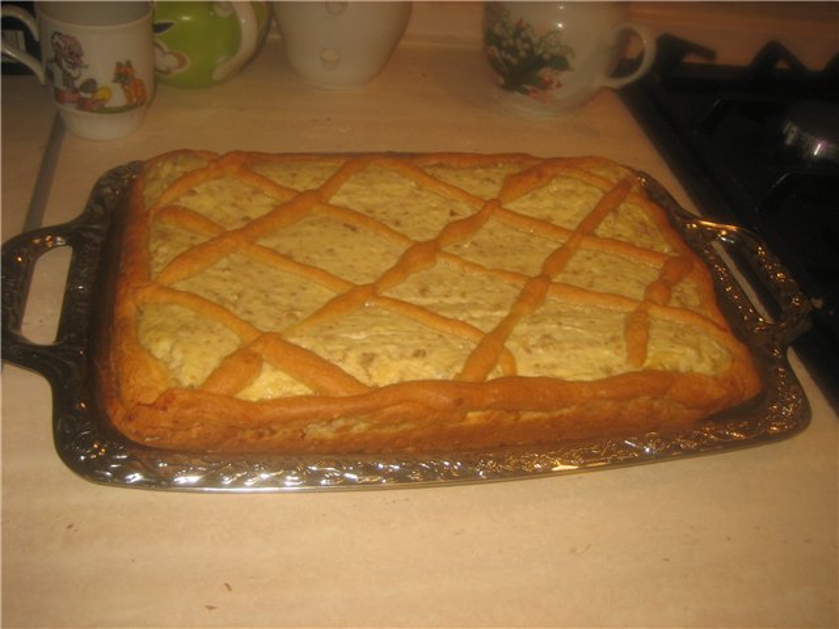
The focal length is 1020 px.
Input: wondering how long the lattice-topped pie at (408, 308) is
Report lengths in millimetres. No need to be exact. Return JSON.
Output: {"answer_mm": 368}
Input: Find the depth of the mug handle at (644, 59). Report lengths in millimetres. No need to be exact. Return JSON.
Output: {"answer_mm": 819}
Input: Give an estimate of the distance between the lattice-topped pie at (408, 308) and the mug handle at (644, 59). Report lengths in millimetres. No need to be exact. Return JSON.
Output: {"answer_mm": 343}
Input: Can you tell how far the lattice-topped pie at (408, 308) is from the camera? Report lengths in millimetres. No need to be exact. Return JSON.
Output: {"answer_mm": 614}
